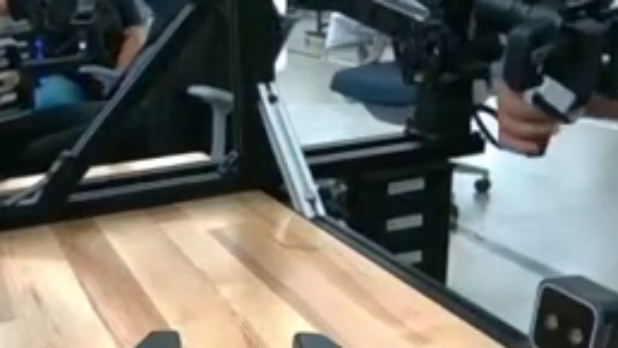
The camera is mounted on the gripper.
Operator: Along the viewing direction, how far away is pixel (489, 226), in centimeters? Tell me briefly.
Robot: In camera coordinates, pixel (489, 226) has a depth of 332.1 centimeters.
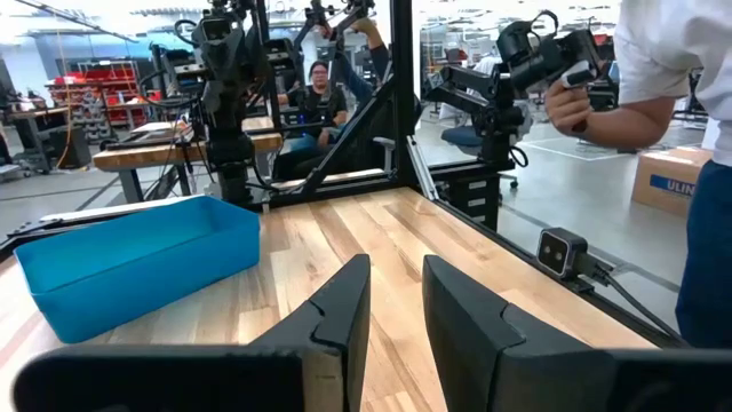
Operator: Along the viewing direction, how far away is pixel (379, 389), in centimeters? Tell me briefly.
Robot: In camera coordinates, pixel (379, 389) has a depth of 30.6 centimeters.
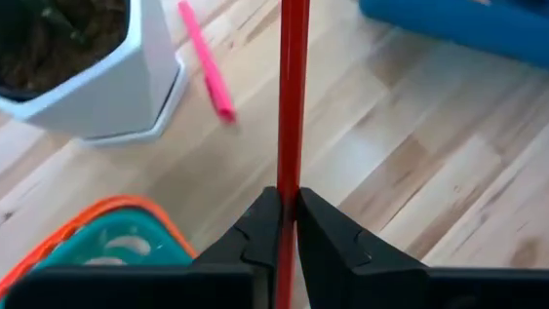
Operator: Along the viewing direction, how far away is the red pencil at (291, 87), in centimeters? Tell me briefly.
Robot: In camera coordinates, the red pencil at (291, 87) has a depth of 8.9 centimeters.
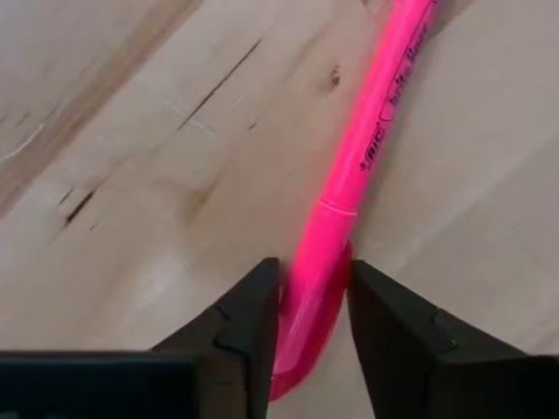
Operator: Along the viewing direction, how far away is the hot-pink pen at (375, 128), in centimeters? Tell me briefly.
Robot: In camera coordinates, the hot-pink pen at (375, 128) has a depth of 8.6 centimeters.
